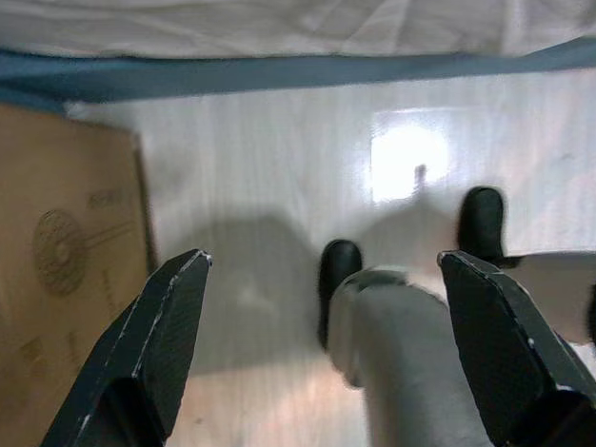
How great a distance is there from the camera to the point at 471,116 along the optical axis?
625mm

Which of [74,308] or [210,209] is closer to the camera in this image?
[74,308]

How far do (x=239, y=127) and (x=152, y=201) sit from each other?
0.18 m

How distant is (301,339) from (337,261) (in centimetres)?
15.4

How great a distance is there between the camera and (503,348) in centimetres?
7.8

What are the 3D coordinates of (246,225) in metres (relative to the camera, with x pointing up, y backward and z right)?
(-0.003, -0.628, -0.084)

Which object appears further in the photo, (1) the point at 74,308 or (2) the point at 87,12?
(1) the point at 74,308

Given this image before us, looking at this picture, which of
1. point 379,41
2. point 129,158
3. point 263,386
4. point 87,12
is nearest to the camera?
point 87,12

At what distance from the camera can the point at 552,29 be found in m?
0.35

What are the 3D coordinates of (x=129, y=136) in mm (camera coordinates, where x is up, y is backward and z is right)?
(123, -548, -238)

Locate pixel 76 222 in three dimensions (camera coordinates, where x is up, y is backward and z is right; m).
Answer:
(0.002, -0.434, -0.247)

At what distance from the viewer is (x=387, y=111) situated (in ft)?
2.02

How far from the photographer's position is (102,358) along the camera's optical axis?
0.230 feet

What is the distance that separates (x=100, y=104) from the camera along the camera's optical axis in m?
0.59

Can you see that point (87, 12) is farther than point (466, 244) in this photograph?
No

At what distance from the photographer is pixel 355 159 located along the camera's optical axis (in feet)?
2.04

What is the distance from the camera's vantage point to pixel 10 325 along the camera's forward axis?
0.33m

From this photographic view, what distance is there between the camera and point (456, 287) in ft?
0.34

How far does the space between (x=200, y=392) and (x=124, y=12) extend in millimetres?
607

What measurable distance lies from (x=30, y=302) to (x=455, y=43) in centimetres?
47.3

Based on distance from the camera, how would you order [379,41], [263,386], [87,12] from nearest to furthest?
[87,12], [379,41], [263,386]

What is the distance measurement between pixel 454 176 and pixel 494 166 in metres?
0.07

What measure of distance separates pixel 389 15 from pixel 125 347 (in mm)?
350
